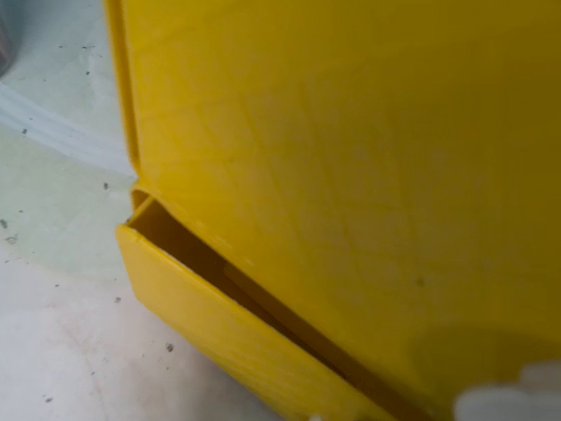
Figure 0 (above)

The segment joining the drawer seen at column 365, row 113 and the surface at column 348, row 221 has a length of 18 mm.
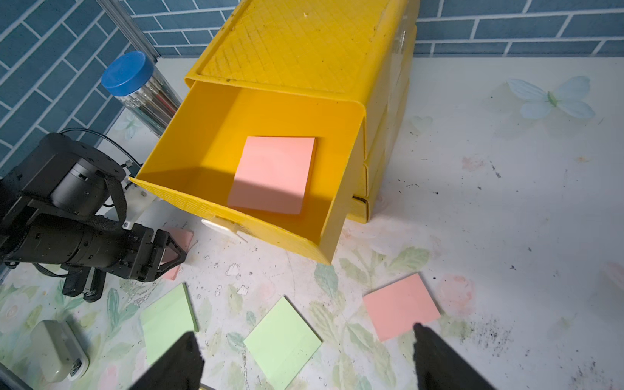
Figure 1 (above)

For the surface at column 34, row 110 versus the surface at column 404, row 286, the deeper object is the surface at column 34, row 110.
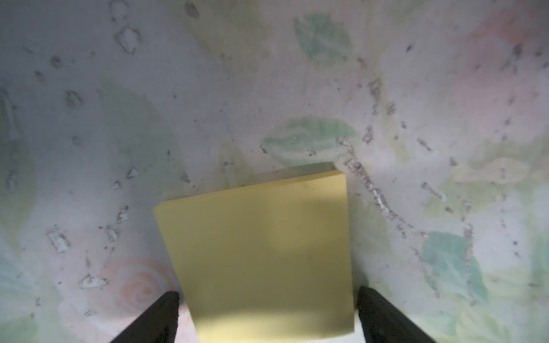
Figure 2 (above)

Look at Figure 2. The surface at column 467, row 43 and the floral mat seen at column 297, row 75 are 57 mm apart.
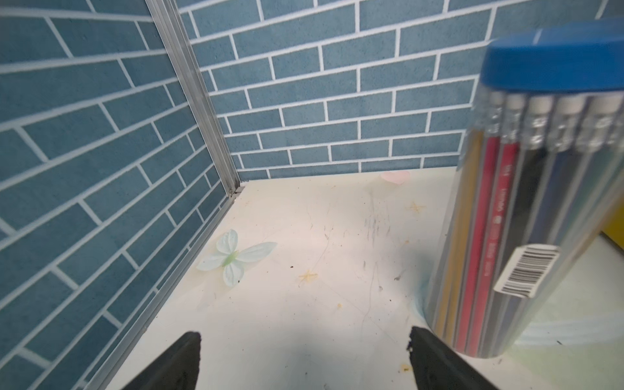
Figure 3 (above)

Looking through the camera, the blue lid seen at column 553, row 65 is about 82 mm away.
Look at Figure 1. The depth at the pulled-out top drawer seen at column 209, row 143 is 292 mm.
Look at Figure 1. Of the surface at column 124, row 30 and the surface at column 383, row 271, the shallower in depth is the surface at column 383, row 271.
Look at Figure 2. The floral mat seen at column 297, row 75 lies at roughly 69 mm from the camera.
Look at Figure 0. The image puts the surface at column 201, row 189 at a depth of 78 mm.
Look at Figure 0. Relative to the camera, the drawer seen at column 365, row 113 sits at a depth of 55 mm.
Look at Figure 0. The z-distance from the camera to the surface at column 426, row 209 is 60 mm.
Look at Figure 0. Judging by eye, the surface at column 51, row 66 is 188 mm from the camera.
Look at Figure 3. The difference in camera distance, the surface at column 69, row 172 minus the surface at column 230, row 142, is -262 mm.
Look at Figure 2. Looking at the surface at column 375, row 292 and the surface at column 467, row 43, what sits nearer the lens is the surface at column 467, row 43.
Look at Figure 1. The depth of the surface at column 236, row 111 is 305 mm.
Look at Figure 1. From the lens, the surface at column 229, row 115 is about 304 mm away.
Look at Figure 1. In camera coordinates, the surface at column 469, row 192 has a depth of 376 mm.
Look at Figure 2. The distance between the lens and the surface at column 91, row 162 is 79 mm.
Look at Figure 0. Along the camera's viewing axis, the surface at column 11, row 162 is 157 mm out.
